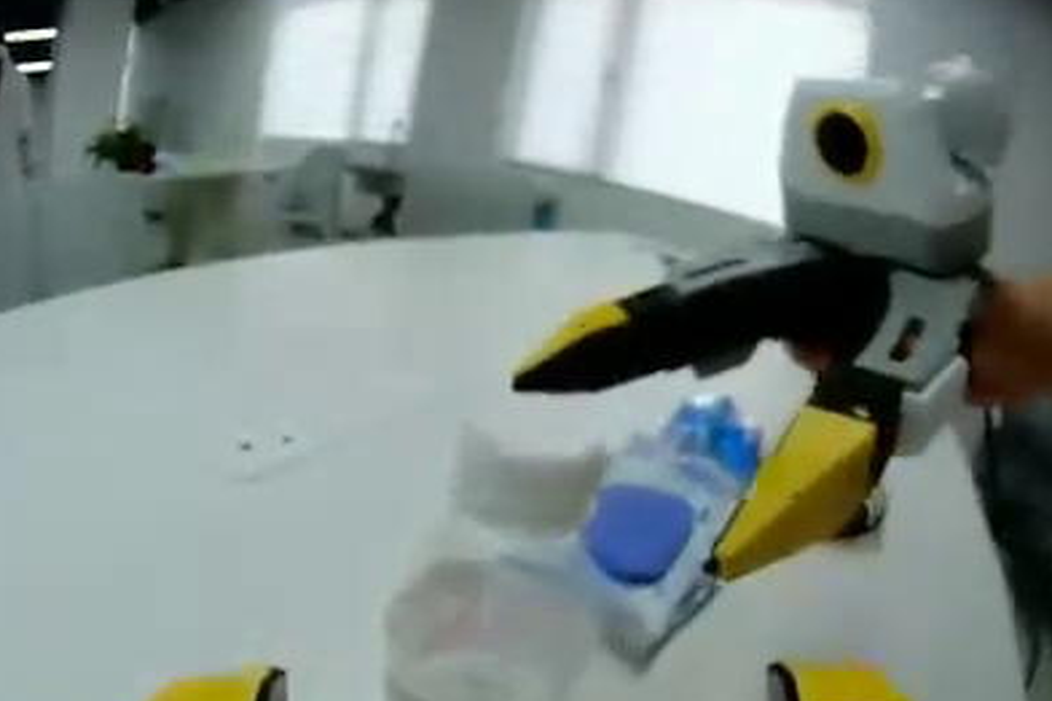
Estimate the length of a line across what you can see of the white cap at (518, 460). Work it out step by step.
Actual span ≈ 3.0 cm
Endpoints: (458, 453), (602, 471)
Apparent span = sqrt((602 - 458)^2 + (471 - 453)^2) = 145 px
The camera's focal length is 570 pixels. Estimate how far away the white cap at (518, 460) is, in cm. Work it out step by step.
Distance = focal length * actual span / apparent span = 570 * 3.0 / 145 = 11.8 cm
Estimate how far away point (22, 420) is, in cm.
36.3
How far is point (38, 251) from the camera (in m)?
0.790
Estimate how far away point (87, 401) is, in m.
0.411
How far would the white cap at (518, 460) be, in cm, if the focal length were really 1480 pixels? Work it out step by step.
Distance = focal length * actual span / apparent span = 1480 * 3.0 / 145 = 30.6 cm
